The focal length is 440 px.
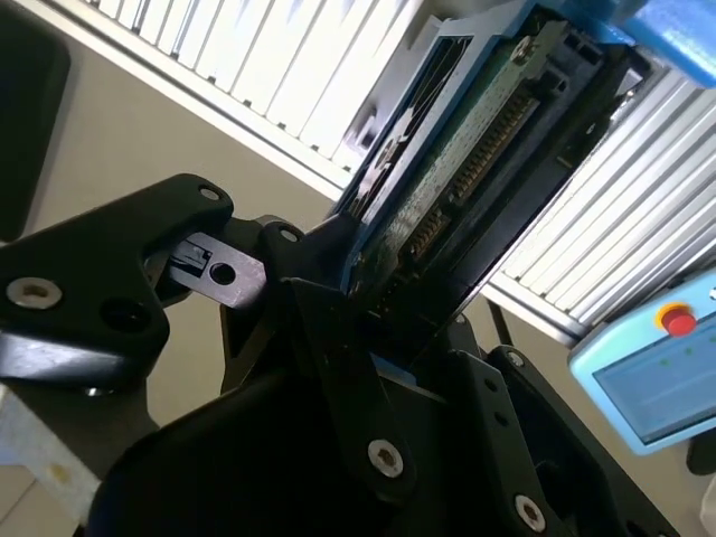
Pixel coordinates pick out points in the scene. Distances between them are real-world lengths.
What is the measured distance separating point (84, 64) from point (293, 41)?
112.4 centimetres

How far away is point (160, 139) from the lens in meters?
1.31

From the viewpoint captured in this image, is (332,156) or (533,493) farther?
(332,156)

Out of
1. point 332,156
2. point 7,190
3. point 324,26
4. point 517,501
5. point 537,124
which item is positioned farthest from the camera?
point 7,190

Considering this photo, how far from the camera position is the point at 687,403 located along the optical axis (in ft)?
1.80

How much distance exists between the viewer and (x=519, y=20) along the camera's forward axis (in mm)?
99

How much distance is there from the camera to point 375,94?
0.43 m

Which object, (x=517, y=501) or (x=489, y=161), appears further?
(x=489, y=161)

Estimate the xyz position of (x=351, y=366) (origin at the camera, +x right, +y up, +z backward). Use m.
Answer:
(-0.001, -0.017, -0.078)

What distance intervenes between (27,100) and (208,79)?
3.674ft

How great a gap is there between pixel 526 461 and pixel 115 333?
0.07 metres

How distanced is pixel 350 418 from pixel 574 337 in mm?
565

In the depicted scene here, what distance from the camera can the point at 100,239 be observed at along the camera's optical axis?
0.08 meters

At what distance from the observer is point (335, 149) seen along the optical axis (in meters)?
0.46

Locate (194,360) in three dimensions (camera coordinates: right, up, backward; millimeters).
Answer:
(-655, -352, -1748)

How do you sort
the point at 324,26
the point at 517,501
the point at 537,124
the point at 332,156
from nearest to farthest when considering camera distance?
the point at 517,501 < the point at 537,124 < the point at 324,26 < the point at 332,156

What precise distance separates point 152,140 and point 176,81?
989mm

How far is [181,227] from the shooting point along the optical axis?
0.09m

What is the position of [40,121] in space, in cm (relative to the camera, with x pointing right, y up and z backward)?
(-90.8, 43.1, -125.0)

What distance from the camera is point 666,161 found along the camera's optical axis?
44.6 cm

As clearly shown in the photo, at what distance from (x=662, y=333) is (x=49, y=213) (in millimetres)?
1699

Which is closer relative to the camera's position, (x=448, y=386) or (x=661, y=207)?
(x=448, y=386)

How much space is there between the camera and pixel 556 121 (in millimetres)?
91
